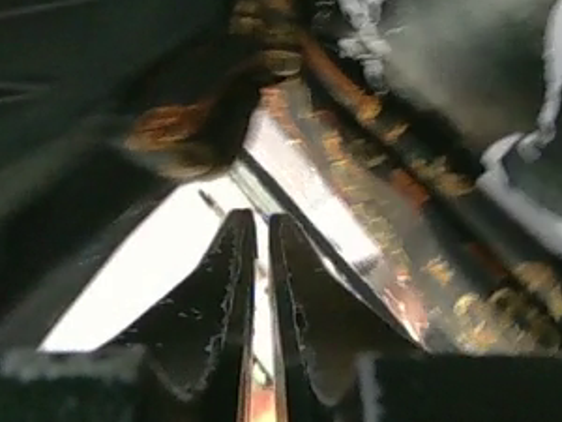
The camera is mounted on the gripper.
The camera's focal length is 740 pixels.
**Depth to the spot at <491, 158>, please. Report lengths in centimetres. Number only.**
10.3

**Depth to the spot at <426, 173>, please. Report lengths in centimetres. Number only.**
13.1

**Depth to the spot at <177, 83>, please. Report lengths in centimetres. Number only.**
12.4

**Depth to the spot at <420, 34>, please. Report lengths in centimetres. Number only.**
9.5

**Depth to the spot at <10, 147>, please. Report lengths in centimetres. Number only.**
12.0

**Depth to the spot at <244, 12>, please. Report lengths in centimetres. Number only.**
12.8

